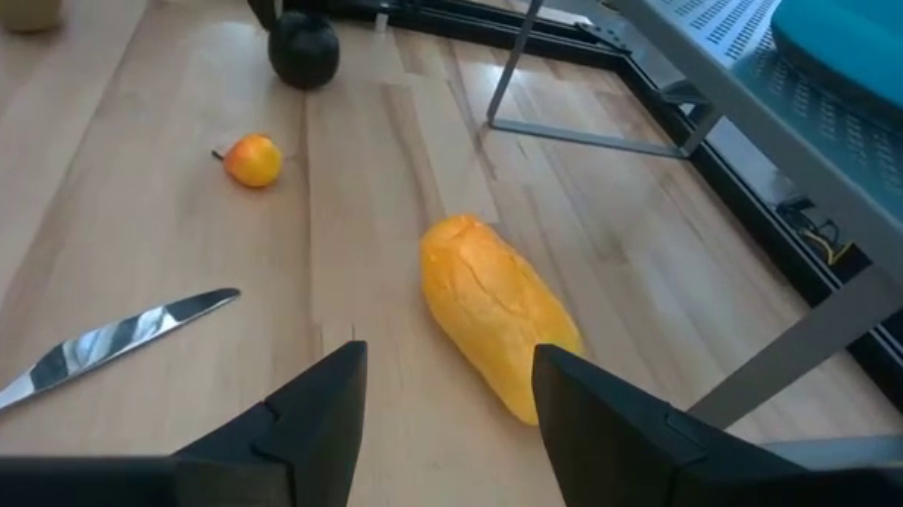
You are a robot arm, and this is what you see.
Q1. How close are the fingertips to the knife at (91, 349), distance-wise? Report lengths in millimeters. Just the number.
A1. 187

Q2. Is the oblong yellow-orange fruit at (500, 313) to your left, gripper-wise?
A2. No.

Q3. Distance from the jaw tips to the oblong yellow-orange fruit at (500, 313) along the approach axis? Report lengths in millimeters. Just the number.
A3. 117

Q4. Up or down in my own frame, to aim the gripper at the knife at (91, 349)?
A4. down

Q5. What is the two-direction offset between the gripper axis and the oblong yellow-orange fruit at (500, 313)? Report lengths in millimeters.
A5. 31 to the right and 43 down

